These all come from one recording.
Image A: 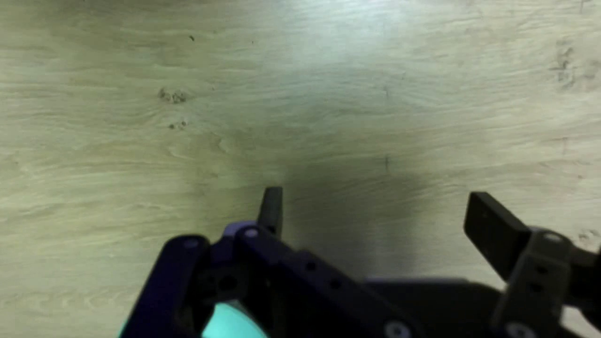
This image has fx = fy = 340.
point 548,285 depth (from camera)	86mm.
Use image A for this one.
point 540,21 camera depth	271mm.
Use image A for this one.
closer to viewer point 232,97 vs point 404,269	Point 232,97.
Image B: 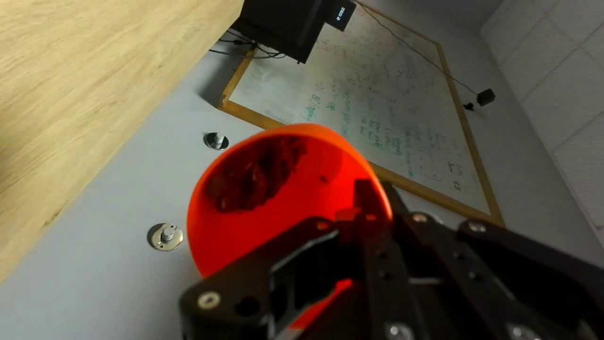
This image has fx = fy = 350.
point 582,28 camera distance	1702mm.
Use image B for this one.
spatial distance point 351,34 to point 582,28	1134mm.
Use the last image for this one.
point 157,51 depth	492mm.
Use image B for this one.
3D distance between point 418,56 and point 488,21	989mm.
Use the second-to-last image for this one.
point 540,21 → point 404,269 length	248mm.
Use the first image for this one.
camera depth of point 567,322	365mm.
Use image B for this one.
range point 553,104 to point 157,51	1918mm.
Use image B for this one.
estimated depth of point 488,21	2414mm.
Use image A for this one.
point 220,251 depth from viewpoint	115mm.
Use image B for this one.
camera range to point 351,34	1692mm.
